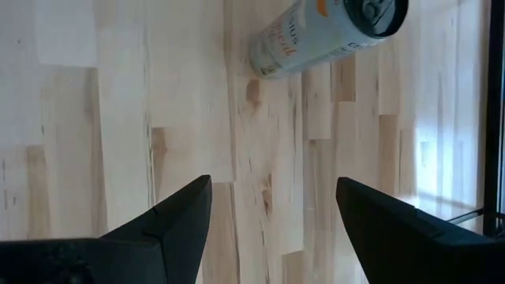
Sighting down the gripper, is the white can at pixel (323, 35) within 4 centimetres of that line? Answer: Nope
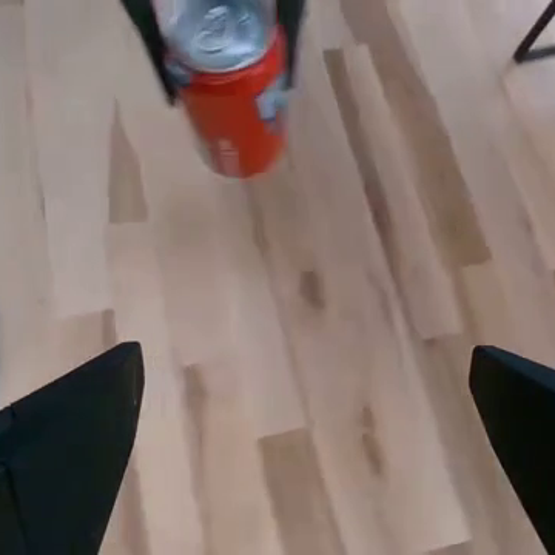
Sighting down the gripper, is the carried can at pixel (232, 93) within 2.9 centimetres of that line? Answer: Nope
